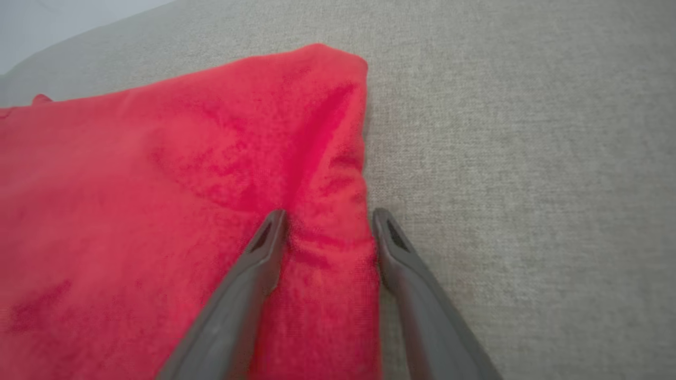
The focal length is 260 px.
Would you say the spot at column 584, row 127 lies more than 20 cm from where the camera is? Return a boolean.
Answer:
false
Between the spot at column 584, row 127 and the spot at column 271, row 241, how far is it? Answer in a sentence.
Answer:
Going straight from the spot at column 271, row 241 to the spot at column 584, row 127 covers 12.6 cm.
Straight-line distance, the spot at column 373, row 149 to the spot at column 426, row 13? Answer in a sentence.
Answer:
The direct distance between the spot at column 373, row 149 and the spot at column 426, row 13 works out to 9.4 cm.
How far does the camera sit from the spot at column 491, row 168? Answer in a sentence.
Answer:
From where the picture was taken, the spot at column 491, row 168 is about 10.0 cm away.
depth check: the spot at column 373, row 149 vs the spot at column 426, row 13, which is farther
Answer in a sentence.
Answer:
Between the spot at column 373, row 149 and the spot at column 426, row 13, the one lying at greater depth is the spot at column 426, row 13.
